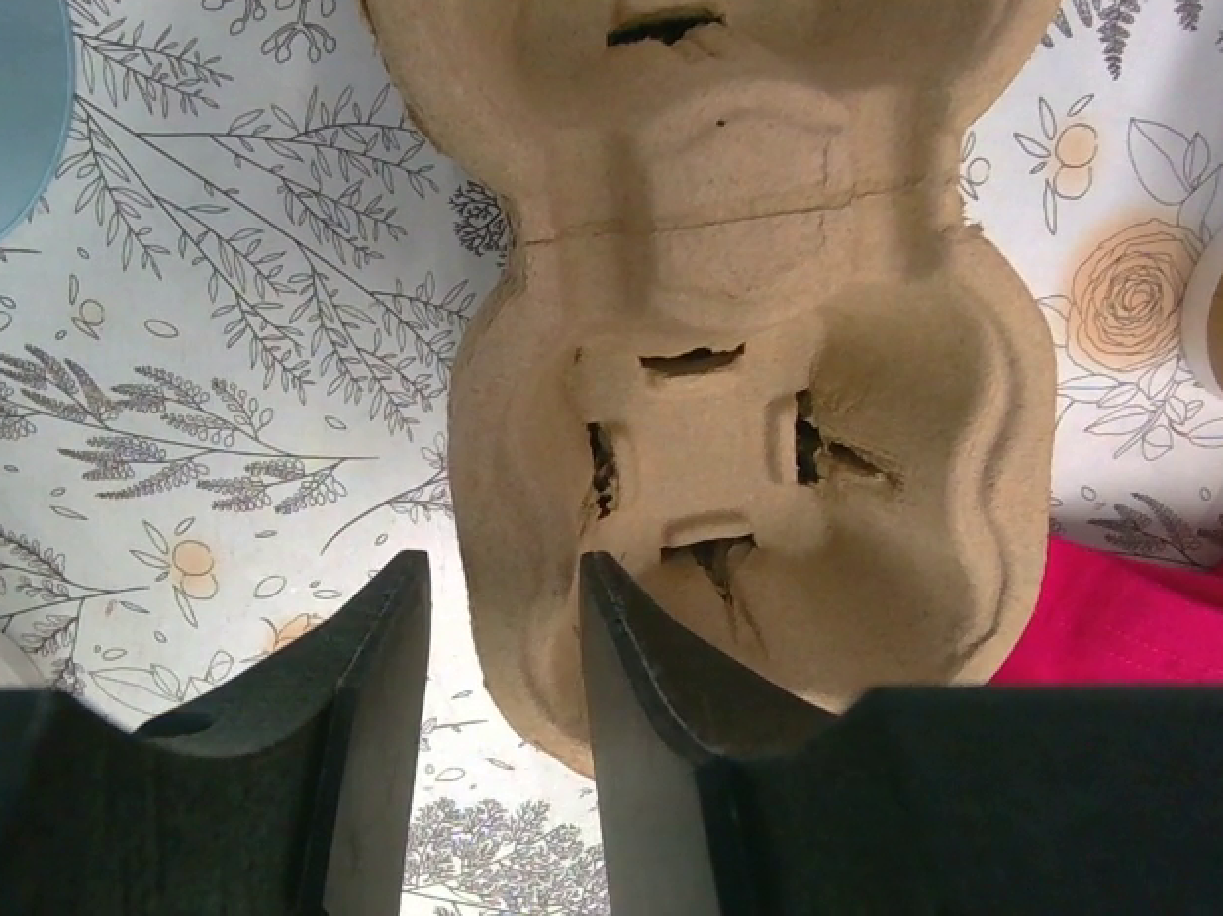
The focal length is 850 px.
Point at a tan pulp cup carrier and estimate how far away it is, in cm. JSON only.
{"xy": [752, 380], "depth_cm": 18.2}
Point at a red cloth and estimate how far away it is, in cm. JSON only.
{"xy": [1136, 624], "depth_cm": 22.0}
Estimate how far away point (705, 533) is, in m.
0.19
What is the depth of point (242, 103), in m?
0.19
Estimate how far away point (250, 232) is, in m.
0.20
